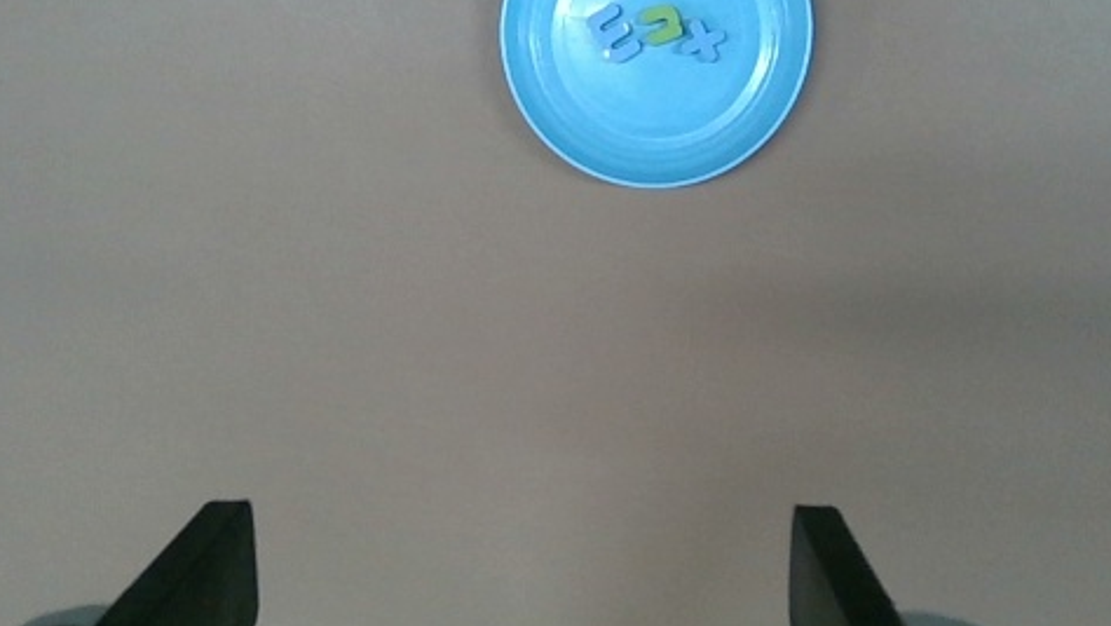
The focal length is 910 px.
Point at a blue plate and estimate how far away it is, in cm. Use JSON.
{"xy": [657, 3], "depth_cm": 59.6}
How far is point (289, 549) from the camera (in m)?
0.693
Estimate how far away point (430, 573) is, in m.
0.687
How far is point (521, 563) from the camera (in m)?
0.680
